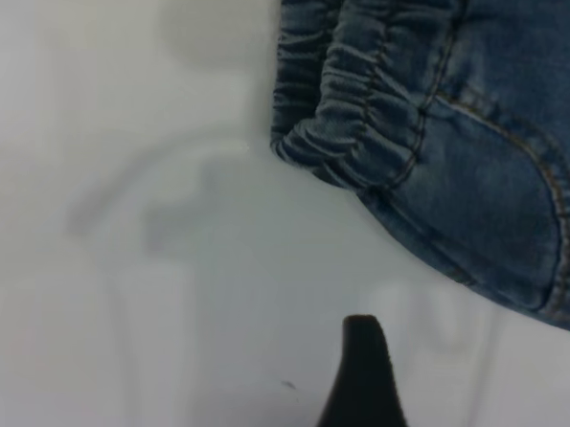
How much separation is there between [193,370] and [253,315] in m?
0.03

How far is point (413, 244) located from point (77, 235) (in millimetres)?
130

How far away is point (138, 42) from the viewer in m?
0.22

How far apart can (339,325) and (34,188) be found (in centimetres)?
13.0

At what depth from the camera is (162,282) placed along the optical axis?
233 mm

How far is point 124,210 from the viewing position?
9.01 inches

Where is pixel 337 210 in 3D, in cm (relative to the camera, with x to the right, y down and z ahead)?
(2.1, -0.1, 23.1)

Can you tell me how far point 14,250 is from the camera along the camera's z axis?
0.23m

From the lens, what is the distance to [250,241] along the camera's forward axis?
23.2 cm

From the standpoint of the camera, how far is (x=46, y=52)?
22.1 cm

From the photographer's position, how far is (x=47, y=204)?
0.23 m

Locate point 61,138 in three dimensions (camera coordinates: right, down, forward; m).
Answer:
(-0.084, -0.028, 0.225)

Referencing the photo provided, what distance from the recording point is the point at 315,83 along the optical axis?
0.21m

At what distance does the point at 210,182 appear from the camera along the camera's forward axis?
0.750 feet

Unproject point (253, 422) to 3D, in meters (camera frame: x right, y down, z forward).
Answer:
(-0.013, 0.086, 0.241)

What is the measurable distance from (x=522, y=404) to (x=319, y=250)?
0.350 ft

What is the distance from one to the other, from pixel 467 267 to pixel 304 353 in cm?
7.3

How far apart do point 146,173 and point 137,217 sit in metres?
0.02
